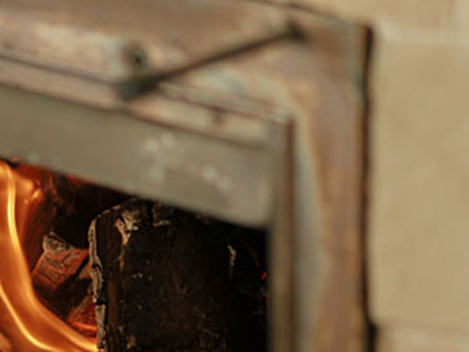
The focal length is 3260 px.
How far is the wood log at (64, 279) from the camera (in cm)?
236.4
